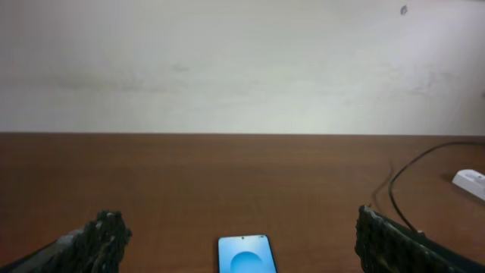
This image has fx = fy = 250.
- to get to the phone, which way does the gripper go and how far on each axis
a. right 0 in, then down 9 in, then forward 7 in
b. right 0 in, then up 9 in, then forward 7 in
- a
